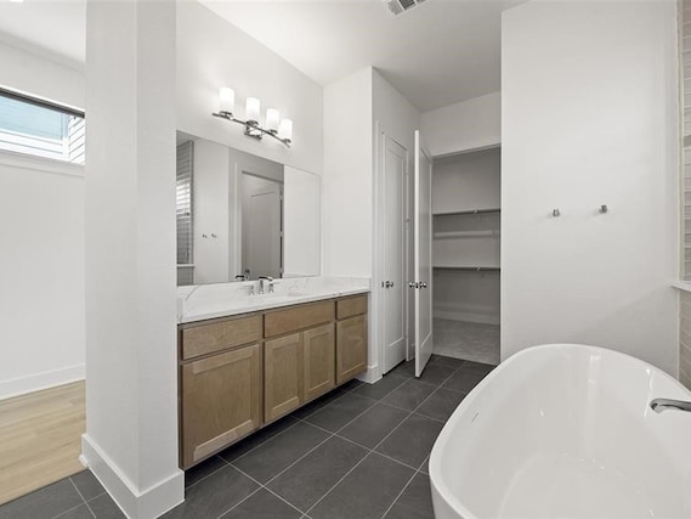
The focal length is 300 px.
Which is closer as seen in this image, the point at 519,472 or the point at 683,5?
the point at 519,472

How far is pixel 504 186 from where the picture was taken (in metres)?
2.15

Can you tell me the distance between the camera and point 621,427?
1.48 meters

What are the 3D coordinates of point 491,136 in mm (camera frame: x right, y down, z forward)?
(1584, -1333, 3282)

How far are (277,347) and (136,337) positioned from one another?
0.81 meters

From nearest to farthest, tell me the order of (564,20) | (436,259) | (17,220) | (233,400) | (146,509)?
(146,509) → (233,400) → (564,20) → (17,220) → (436,259)

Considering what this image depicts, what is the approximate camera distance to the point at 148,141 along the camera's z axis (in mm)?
1255

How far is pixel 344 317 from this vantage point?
2438 millimetres

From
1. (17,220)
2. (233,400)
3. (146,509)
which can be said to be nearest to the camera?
(146,509)

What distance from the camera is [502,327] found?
2173 mm

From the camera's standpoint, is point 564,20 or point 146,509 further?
point 564,20

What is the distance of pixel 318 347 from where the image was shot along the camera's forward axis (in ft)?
7.19

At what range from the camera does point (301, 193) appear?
2796 millimetres

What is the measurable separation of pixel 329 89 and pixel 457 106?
154cm

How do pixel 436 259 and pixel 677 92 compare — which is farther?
pixel 436 259

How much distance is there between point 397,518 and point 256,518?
59 centimetres

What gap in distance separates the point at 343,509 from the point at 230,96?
2453mm

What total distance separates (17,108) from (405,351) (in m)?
4.04

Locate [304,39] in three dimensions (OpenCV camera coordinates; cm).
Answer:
(-32, -171, 234)

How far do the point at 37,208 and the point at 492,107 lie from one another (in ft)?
14.4

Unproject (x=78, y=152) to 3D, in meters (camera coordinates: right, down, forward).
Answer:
(-2.38, -0.95, 2.67)

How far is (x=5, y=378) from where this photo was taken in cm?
231

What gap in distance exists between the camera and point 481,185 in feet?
15.2
